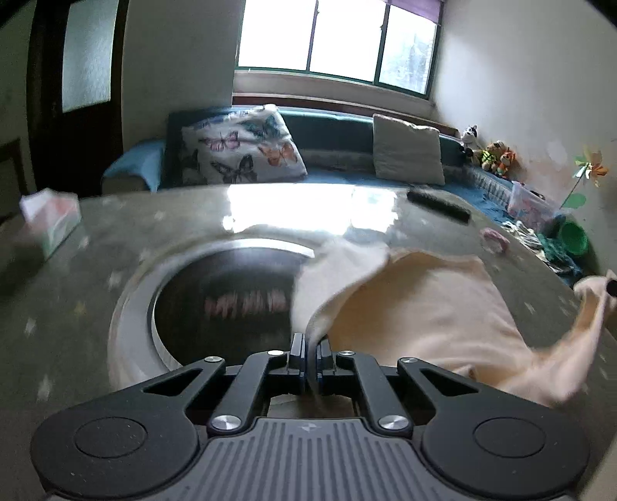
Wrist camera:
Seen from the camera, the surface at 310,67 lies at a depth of 7 feet.
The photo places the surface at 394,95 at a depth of 8 feet.
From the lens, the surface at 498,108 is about 6 feet away.
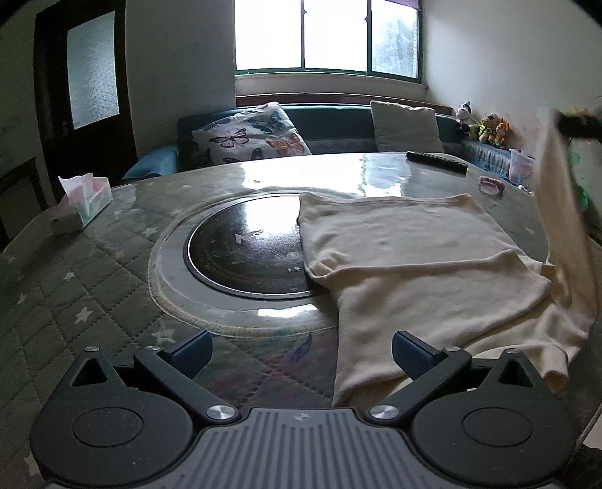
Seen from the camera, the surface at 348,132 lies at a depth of 6 feet.
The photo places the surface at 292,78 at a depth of 7 feet.
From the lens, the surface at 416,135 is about 6 feet away.
